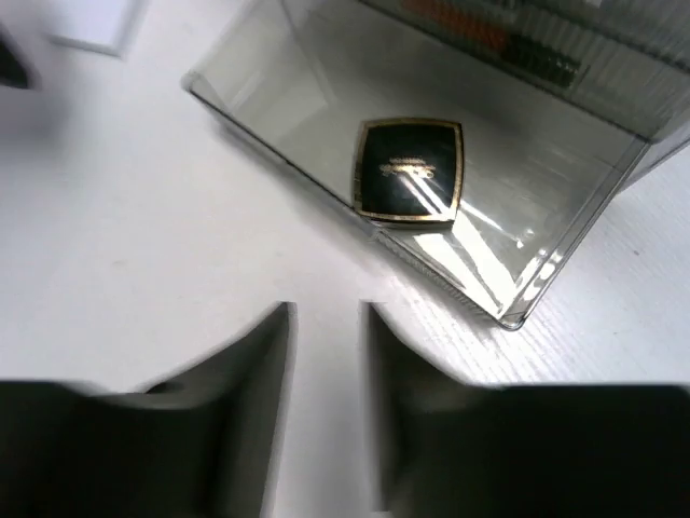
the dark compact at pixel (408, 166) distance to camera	25.7 centimeters
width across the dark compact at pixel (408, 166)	6.5 centimeters
